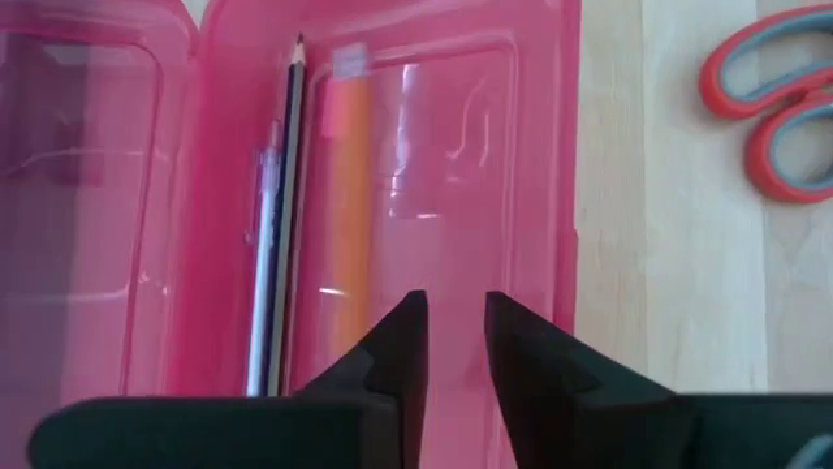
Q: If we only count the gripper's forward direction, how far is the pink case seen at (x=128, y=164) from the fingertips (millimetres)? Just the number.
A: 85
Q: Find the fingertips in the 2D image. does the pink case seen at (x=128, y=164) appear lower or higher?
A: higher
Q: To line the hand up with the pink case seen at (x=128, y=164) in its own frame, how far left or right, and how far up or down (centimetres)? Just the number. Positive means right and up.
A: [-13.8, 2.3]
